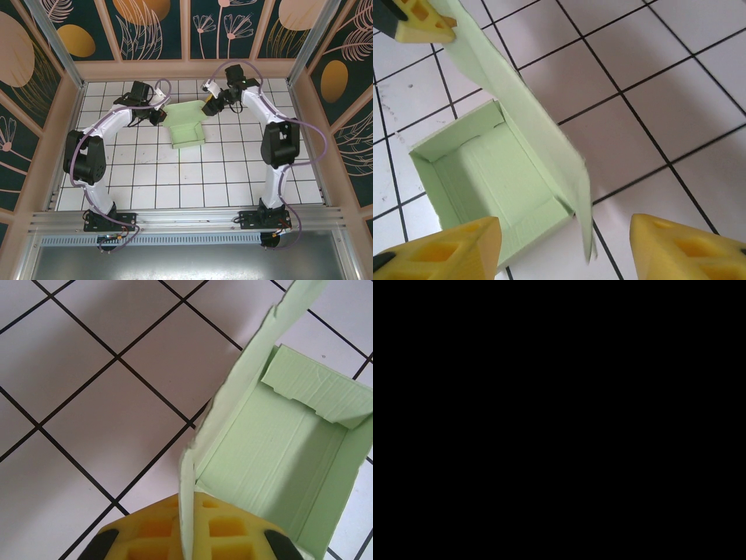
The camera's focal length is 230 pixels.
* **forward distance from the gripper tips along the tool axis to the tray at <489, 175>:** 0.157 m
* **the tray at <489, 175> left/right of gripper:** left
